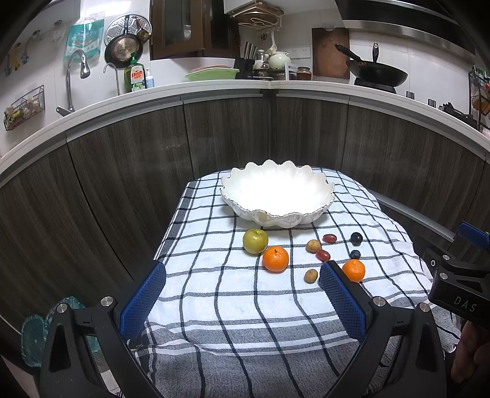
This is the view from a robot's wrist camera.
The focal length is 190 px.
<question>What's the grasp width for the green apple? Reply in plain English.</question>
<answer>Roughly 46mm.</answer>
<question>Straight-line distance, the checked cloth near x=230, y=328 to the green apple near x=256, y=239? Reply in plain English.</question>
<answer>Straight line: 160mm.</answer>
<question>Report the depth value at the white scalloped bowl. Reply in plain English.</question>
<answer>About 518mm.</answer>
